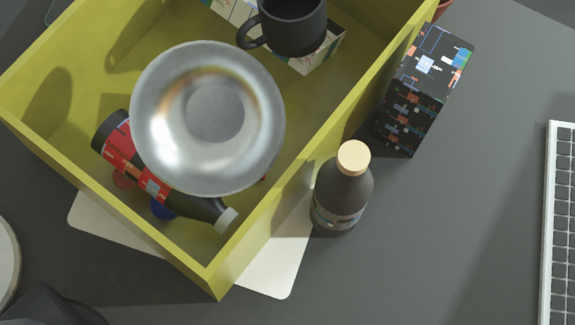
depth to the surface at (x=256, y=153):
0.800 m
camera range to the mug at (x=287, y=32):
0.816 m
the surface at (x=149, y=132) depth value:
0.797 m
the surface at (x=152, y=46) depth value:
0.961 m
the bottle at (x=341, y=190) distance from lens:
0.737 m
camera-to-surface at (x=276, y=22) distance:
0.804 m
